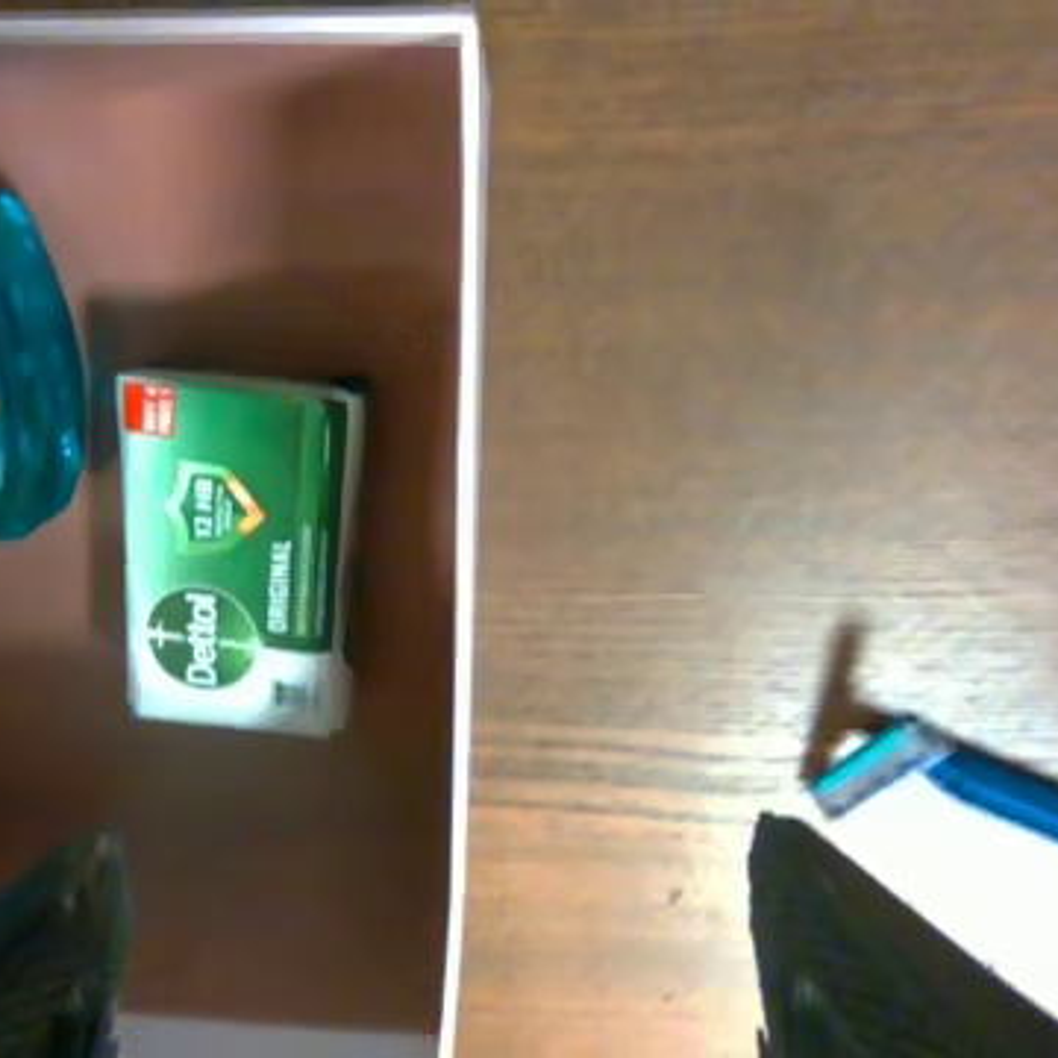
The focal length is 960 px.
**will need to grip the soap box, how wide is it
(in cm)**
I'd say 5.4 centimetres.

**How far into the scene is the soap box, counting from the camera (cm)?**
It's 22.3 centimetres away.

**Give the true size of the soap box along its longest axis. (in cm)**
I'd put the soap box at 8.6 centimetres.

